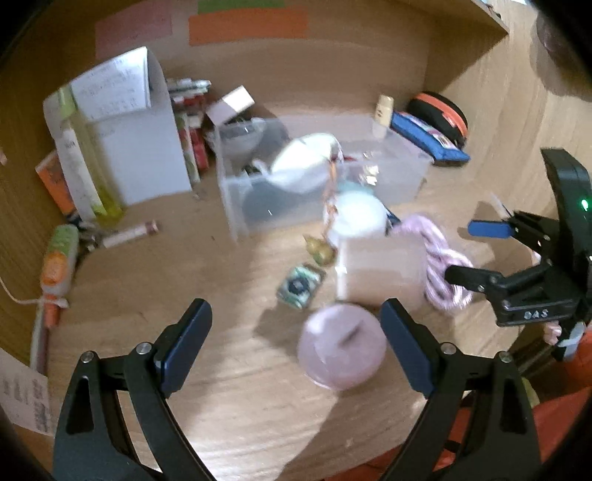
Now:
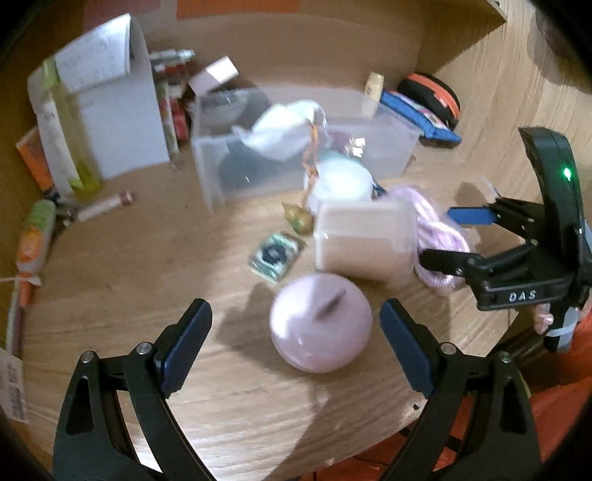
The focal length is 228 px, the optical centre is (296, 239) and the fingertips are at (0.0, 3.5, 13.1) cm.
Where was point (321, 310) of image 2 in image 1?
[342, 335]
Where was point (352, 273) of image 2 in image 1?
[369, 302]
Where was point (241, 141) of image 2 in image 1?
[264, 180]
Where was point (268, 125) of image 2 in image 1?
[289, 165]
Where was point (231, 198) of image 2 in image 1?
[254, 230]
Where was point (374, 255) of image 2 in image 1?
[388, 285]
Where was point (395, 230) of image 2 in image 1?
[407, 262]
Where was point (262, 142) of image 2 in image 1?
[284, 179]
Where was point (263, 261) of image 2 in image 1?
[289, 292]
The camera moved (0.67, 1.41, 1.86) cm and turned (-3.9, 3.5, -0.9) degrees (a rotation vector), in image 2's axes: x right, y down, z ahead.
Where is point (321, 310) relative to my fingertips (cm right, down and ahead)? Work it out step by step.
Same point in image 1: (342, 335)
Lens distortion: small
Corrected for the turn = (342, 335) rotated by (3.9, -3.5, 0.9) degrees = (325, 317)
Shift in y = 317 - 310 = 7 px, too small to triangulate
Depth ≈ 11.6 cm
Right of the camera ≈ 1.4 cm
Down from the camera ≈ 3.8 cm
Offset = (right, down, depth) - fingertips = (1.4, 3.8, 11.6) - (0.0, 3.5, 13.1) = (1.4, 0.3, -1.5) cm
Would closing now pinch that exact spot? yes
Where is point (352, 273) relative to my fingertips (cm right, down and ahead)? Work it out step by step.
Same point in image 1: (369, 302)
Lens distortion: too large to triangulate
Depth ≈ 15.1 cm
Right of the camera ≈ 3.9 cm
Down from the camera ≈ 2.3 cm
Offset = (right, down, depth) - fingertips = (3.9, 2.3, 15.1) - (0.0, 3.5, 13.1) = (3.9, -1.2, 2.0) cm
Would closing now pinch that exact spot? no
